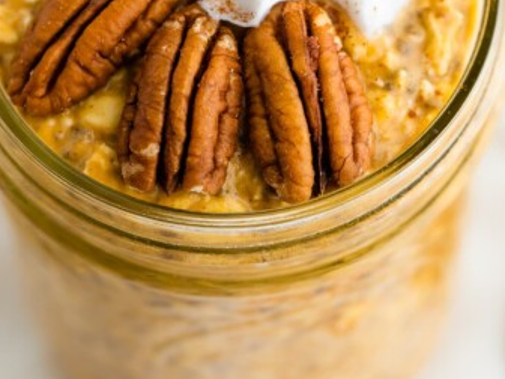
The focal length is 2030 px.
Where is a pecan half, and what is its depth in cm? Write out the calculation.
Location: (304, 103)
Endpoints: (287, 2), (320, 191)
Size in pixels = sqrt((320 - 287)**2 + (191 - 2)**2) = 192 px
Real size ~ 2.7 cm
Distance from the camera = focal length * real size / size in pixels = 2030 * 2.7 / 192 = 28.5 cm
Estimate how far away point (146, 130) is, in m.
0.282
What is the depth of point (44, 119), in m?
0.292
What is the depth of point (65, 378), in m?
0.358
